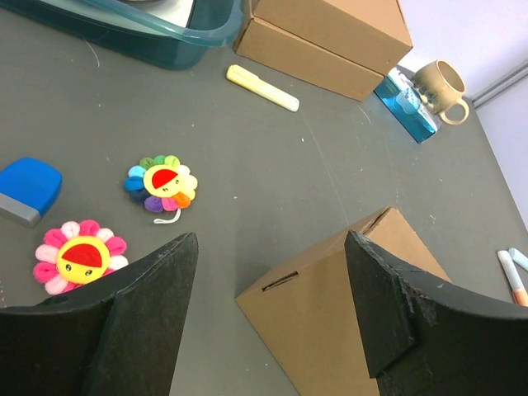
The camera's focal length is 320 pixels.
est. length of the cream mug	138 millimetres
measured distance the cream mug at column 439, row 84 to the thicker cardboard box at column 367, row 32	227 millimetres
